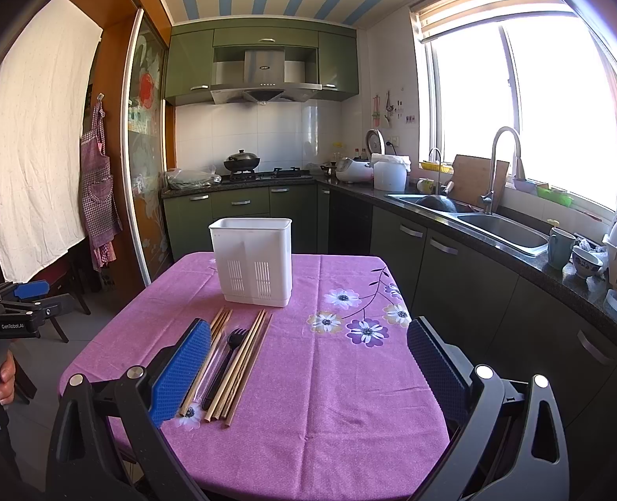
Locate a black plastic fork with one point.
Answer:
(233, 342)

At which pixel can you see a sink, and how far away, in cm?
(500, 228), 81.7 cm

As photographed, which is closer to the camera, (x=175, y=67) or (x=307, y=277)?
(x=307, y=277)

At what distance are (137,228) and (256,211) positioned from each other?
0.95 meters

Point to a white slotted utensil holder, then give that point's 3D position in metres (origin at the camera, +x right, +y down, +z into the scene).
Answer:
(251, 260), at (-0.100, 0.018, 0.417)

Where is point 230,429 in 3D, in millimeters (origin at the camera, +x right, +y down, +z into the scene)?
(-91, 208, 214)

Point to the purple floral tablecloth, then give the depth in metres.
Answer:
[328,388], 0.278 metres

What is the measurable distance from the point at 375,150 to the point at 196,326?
72.57 inches

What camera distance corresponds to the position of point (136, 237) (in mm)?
1174

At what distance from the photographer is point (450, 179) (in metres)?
1.20

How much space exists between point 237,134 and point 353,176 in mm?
1302

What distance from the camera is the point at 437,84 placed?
1.26 metres

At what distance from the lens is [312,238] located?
2.15 m

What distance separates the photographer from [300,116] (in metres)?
2.24

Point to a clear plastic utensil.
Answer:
[214,365]

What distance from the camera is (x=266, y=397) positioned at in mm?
265

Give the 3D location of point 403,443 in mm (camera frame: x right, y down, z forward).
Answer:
(108, 216, 190)

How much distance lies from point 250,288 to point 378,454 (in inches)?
13.89

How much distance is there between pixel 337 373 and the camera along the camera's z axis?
11.91 inches

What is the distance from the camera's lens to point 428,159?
151.6 centimetres

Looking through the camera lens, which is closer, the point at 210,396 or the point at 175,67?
the point at 210,396

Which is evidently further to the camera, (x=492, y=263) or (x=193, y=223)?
(x=193, y=223)
